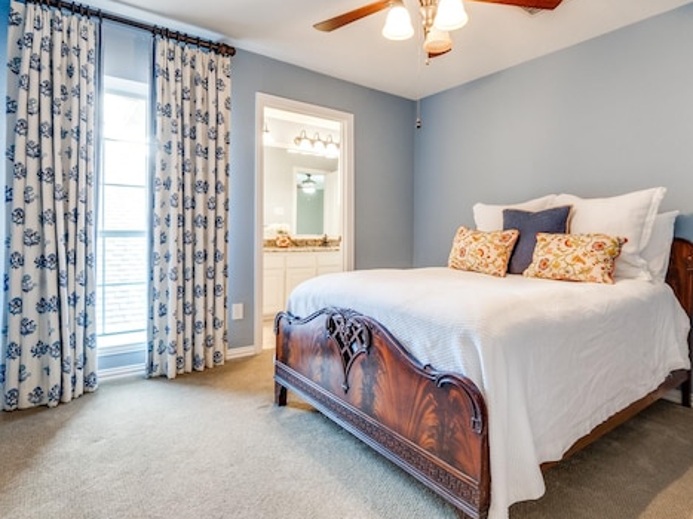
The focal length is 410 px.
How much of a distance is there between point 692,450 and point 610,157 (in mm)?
1840

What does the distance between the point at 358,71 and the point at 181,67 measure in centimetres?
147

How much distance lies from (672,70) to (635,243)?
1.16 metres

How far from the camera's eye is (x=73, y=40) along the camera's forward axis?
2.49m

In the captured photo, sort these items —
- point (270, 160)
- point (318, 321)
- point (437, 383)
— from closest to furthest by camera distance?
point (437, 383) → point (318, 321) → point (270, 160)

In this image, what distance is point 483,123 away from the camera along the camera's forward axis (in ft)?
11.8

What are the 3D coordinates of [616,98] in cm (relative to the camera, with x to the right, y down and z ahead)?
(188, -112, 271)

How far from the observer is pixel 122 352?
2.95m

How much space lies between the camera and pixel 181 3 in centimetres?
257

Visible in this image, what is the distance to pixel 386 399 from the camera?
1647 millimetres

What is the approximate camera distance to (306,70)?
3535 mm

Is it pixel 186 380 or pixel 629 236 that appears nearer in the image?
pixel 629 236

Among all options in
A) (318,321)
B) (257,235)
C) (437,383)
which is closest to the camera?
(437,383)

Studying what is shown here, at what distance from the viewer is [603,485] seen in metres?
1.65

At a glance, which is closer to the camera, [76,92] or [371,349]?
[371,349]

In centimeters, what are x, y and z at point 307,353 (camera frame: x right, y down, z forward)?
(-19, 49, 218)

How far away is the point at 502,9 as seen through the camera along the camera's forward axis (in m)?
2.46

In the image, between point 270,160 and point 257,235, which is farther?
point 270,160

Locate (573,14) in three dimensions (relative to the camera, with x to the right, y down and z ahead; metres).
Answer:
(1.46, -1.58, 2.50)

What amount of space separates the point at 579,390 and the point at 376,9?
195 cm

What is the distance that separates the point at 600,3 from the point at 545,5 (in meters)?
0.97

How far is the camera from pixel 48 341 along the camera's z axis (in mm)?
2485

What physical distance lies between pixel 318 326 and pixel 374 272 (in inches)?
21.6
